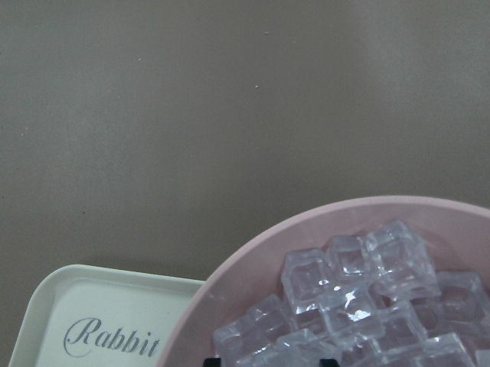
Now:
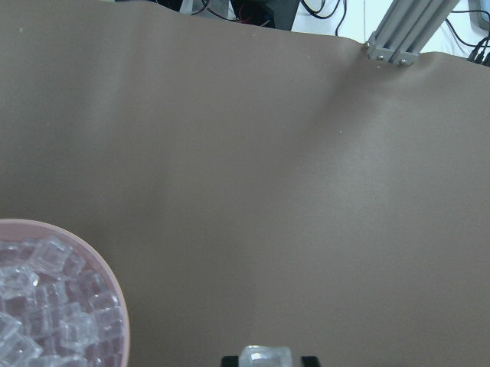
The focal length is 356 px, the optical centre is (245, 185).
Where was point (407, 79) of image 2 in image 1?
out of view
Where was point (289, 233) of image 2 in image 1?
out of view
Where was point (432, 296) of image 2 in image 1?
out of view
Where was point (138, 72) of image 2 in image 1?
out of view
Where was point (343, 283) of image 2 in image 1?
out of view
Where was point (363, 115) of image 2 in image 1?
out of view
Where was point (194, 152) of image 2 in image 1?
out of view
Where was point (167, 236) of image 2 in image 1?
out of view
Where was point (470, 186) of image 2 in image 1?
out of view
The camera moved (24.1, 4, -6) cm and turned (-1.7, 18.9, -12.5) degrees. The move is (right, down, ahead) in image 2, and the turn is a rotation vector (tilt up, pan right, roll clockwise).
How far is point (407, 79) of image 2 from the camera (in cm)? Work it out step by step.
In image 1: out of view, so can't triangulate
Depth by eye: about 44.4 cm
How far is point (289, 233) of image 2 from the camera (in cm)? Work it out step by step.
In image 1: out of view, so can't triangulate
Depth by eye: about 35.3 cm
